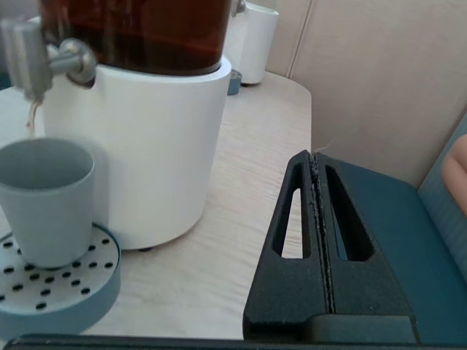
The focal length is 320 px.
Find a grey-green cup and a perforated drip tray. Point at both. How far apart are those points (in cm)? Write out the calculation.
Grey-green cup: at (40, 168), depth ≈ 30.1 cm
Perforated drip tray: at (35, 300), depth ≈ 28.6 cm
Gap across the image ≈ 11.9 cm
Depth gap = 30.1 - 28.6 = 1.5 cm
Distance = √(gap across the image² + depth gap²) = √(11.9² + 1.5²) = 12.0 cm
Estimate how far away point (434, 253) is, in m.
1.087
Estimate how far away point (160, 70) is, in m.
0.297
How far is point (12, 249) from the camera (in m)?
0.320
